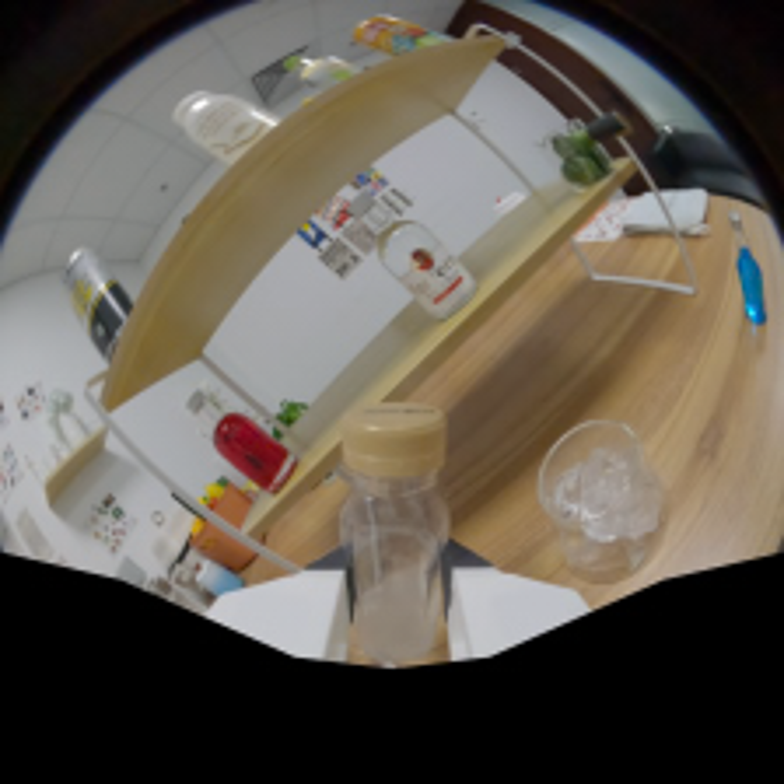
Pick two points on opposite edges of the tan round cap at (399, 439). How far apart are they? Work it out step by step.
True span ≈ 3.0 cm
Edges: (344, 439), (446, 439)
Span in the image = 446 - 344 = 102 px
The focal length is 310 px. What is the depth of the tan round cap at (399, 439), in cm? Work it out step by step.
Distance from the camera = focal length * true span / span in the image = 310 * 3.0 / 102 = 9.1 cm
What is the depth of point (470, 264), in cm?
26.2
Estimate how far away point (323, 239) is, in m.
1.763
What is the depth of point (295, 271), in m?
1.814
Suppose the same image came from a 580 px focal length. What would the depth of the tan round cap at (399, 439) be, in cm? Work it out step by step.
Distance from the camera = focal length * true span / span in the image = 580 * 3.0 / 102 = 17.1 cm
